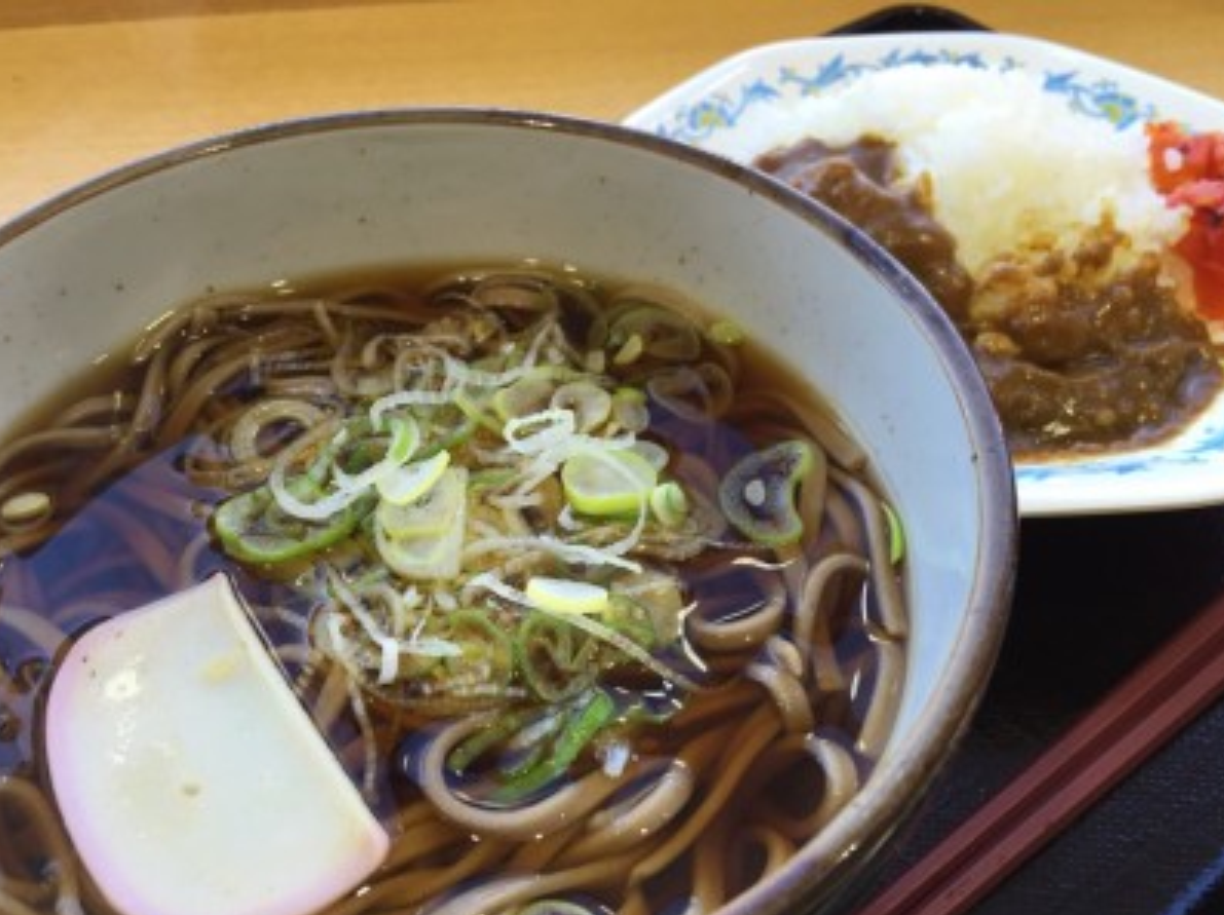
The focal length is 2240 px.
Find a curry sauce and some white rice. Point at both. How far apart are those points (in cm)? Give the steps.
Curry sauce: pixel (1034, 309), depth ~ 45.3 cm
White rice: pixel (994, 155), depth ~ 47.3 cm
Gap in the image plane ~ 3.5 cm
Depth gap = 47.3 - 45.3 = 2.0 cm
Total distance = sqrt(gap in the image plane**2 + depth gap**2) = sqrt(3.5**2 + 2.0**2) = 4.0 cm
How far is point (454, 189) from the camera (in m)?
0.387
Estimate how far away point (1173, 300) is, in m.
0.464
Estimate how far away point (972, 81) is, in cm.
50.0
